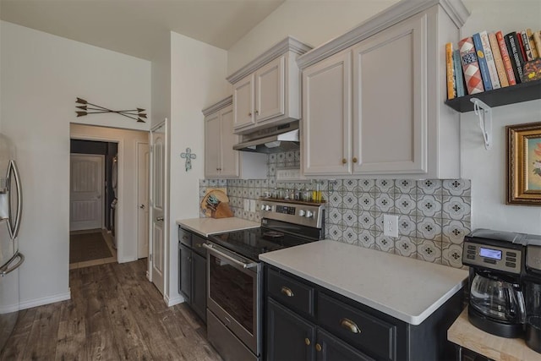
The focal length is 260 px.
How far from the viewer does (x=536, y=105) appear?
110cm

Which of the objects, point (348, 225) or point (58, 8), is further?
point (58, 8)

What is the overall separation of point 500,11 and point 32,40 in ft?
13.1

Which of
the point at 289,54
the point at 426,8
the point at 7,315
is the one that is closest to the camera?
the point at 426,8

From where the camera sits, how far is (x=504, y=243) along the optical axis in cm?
95

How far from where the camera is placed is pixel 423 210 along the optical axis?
1438mm

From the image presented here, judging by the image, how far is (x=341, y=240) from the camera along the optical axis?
1869 mm

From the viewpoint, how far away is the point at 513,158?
1.15 meters

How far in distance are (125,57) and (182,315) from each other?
3.17m

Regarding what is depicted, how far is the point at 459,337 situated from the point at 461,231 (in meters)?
0.55

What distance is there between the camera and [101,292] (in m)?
3.07

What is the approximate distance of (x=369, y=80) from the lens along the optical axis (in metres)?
1.36

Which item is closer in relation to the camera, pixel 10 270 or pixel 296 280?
pixel 296 280

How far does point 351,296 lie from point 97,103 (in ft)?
11.4

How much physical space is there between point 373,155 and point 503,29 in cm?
80

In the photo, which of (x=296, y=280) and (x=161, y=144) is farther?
(x=161, y=144)

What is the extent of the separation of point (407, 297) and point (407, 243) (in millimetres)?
567

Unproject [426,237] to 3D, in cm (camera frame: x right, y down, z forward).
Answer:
(86, 31, 143)

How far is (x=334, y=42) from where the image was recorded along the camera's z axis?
1502 millimetres

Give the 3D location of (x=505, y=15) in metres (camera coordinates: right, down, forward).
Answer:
(1.08, -0.76, 1.18)

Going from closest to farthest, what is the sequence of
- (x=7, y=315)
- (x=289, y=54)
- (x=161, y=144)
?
(x=289, y=54) → (x=7, y=315) → (x=161, y=144)

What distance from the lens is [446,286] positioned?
1.10 metres

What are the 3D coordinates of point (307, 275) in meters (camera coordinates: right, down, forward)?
(0.18, 0.46, 1.25)
